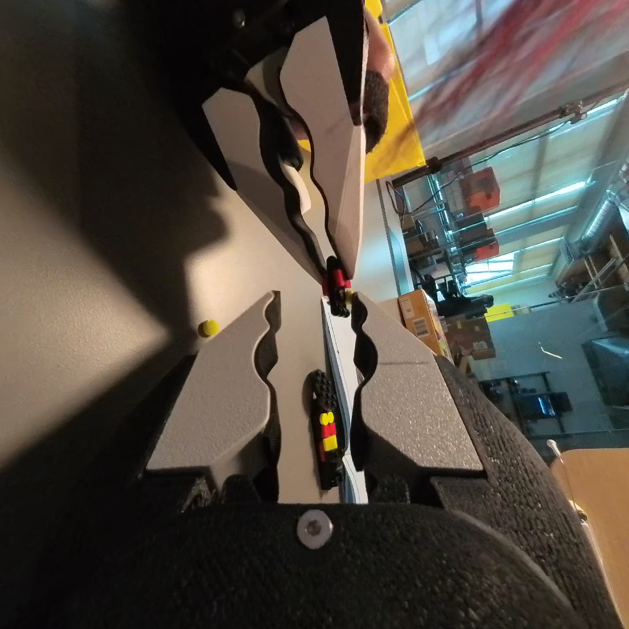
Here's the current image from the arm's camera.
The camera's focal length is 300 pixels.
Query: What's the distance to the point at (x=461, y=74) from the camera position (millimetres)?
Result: 4458
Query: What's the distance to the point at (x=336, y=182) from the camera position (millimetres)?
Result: 130
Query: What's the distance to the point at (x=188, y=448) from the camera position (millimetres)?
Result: 67
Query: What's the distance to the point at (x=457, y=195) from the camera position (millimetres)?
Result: 3394
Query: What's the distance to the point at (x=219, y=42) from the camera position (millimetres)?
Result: 130
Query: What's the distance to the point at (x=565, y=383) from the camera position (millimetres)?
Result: 4711
